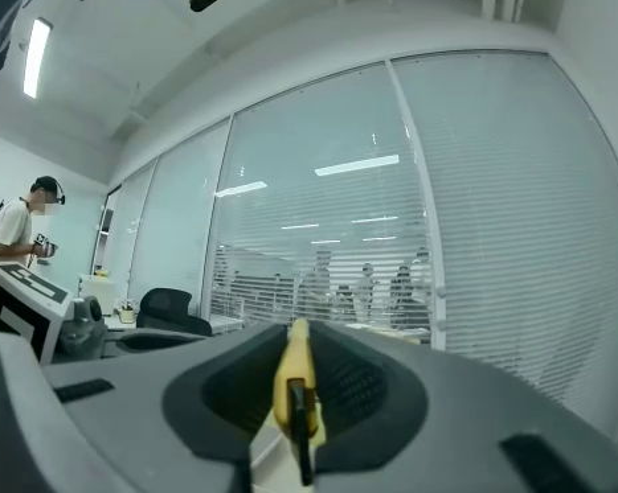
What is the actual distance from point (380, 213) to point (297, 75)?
1087 millimetres

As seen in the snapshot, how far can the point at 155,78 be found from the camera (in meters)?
1.52

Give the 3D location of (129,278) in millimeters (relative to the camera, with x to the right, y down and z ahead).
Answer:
(-1596, 323, 1411)

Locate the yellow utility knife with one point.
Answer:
[298, 382]

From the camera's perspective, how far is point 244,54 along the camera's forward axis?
55.15 inches

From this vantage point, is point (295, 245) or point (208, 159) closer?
point (295, 245)

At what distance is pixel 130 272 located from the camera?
1.42 metres

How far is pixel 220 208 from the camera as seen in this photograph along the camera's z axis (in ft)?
3.50

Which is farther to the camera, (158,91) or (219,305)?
(158,91)

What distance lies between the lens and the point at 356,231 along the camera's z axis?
2.444 ft

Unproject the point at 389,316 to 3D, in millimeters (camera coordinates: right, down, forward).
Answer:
(275, 242, 652)

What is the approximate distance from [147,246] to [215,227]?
84.6 centimetres

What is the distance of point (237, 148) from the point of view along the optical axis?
3.645ft

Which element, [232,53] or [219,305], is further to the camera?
[232,53]

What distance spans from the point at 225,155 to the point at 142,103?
95.60 inches

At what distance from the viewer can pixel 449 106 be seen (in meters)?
0.64

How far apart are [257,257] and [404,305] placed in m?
0.64

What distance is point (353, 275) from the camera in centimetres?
72.4
